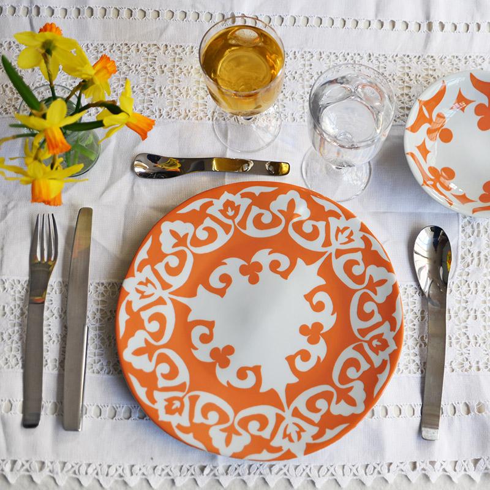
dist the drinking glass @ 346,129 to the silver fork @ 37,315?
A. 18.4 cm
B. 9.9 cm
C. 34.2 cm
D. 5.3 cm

C. 34.2 cm

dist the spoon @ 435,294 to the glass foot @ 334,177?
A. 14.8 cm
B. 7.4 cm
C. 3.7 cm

A. 14.8 cm

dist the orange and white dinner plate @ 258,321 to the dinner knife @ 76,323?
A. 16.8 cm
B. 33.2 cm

A. 16.8 cm

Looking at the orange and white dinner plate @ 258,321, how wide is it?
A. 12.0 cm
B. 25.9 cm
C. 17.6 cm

B. 25.9 cm

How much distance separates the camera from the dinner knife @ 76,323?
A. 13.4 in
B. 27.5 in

B. 27.5 in

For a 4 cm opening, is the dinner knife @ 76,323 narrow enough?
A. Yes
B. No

A. Yes

